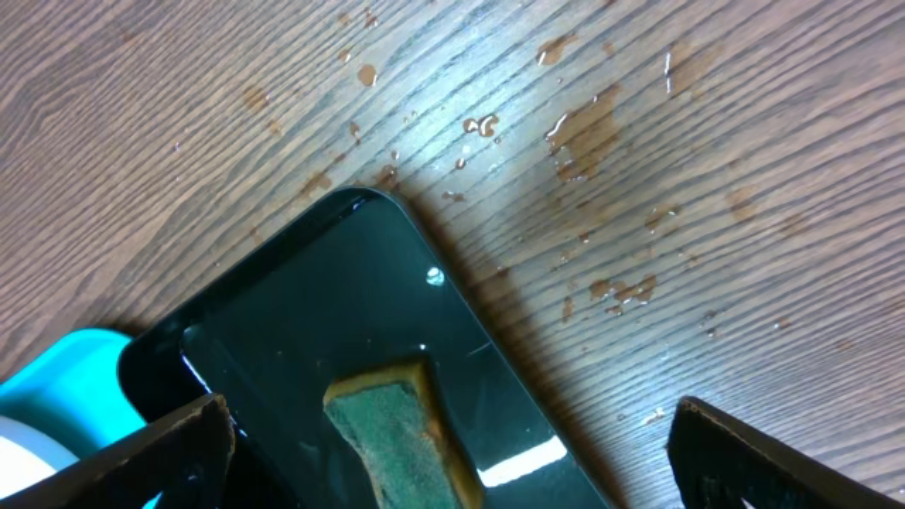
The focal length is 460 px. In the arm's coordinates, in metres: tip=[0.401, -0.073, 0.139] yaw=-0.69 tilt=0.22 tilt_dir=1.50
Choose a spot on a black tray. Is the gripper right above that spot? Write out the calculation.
Black tray: at (355, 291)
Spot straight below the gripper: (487, 251)
Gap right in the image ~ -0.071 m
Gap up in the image ~ -0.025 m
Image right, in the arm's axes = (cos(yaw), sin(yaw)) = (cos(-0.69), sin(-0.69)) = (0.771, -0.637)
Image up, in the arm's axes = (-sin(yaw), cos(yaw)) = (0.637, 0.771)
Move = gap right * image right + gap up * image up = -0.071 * (0.771, -0.637) + (-0.025) * (0.637, 0.771) = (-0.071, 0.026) m
Target = tip + move = (0.401, -0.073) + (-0.071, 0.026) = (0.330, -0.047) m
Length of the move = sqrt((-0.071)**2 + 0.026**2) = 0.076 m
Lined up (within 0.02 m)? 0.076 >= 0.02, so no
